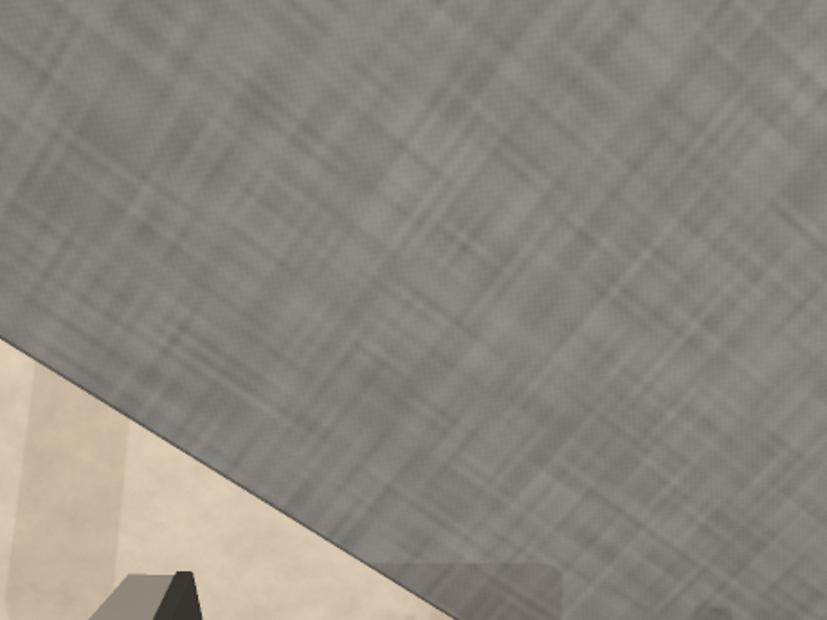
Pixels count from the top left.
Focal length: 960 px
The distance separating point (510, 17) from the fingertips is 112 mm.
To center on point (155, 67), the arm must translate left.
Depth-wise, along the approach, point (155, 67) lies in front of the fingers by 84 mm.
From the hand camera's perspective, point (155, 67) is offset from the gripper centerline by 57 mm up.
